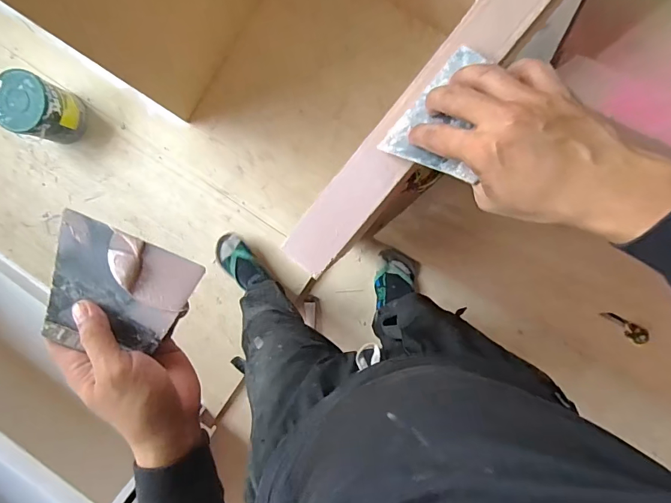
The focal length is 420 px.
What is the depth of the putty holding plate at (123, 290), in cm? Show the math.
Edges: (62, 214), (204, 274)
Physical span ≈ 11.9 cm
Span in pixels = √((204 - 62)² + (274 - 214)²) = 154 px
Distance from the camera = focal length · physical span / span in pixels = 420 · 11.9 / 154 = 32.5 cm
